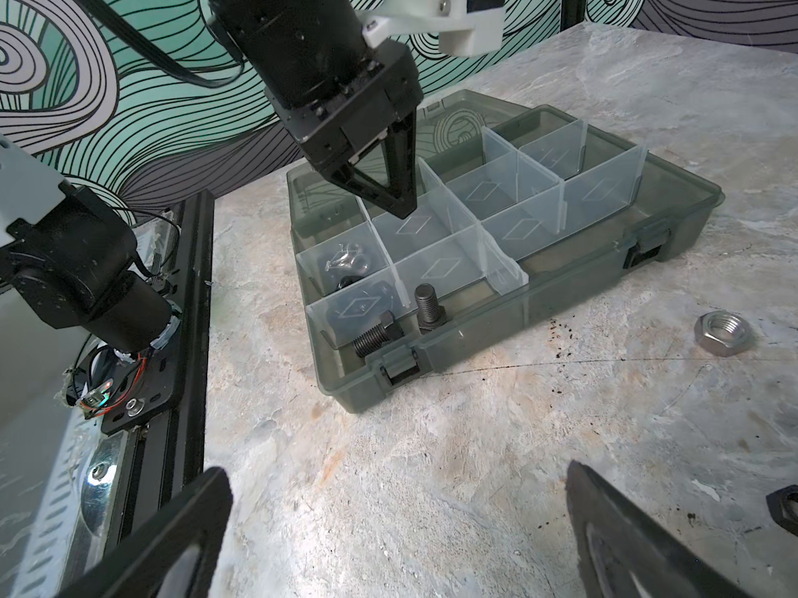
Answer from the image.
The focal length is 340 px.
What is the separation between the fingertips and the large silver nut at (723, 332)?

23.9 cm

What is the separation between the fingertips and the grey-green organizer box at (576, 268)?

18.9 cm

